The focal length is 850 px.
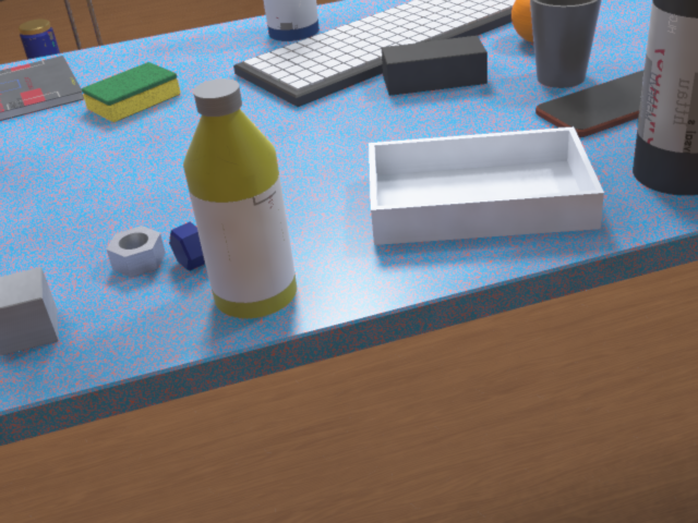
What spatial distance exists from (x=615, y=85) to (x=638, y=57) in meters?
0.097

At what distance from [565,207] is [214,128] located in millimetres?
283

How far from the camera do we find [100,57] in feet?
3.564

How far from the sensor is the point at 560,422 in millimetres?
1461

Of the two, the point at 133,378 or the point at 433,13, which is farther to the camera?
the point at 433,13

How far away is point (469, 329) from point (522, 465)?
13.86 inches

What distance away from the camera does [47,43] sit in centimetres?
211.3

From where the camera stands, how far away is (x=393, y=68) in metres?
0.897

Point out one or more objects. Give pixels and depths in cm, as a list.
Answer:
- box [434, 65]: 90.0 cm
- sponge [131, 92]: 92.1 cm
- nut [135, 251]: 67.5 cm
- cube [26, 312]: 60.2 cm

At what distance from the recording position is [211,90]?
0.551 metres

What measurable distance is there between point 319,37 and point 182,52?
17.9 cm

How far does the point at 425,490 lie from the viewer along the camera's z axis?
136.8cm

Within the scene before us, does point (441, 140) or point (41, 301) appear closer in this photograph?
point (41, 301)

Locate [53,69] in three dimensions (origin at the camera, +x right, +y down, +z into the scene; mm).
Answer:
(-358, -234, 1038)

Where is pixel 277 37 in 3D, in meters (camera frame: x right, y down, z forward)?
(-0.090, -0.282, 1.075)

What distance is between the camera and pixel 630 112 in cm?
81.6

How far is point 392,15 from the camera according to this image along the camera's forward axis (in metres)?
1.065

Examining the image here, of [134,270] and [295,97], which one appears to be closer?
[134,270]
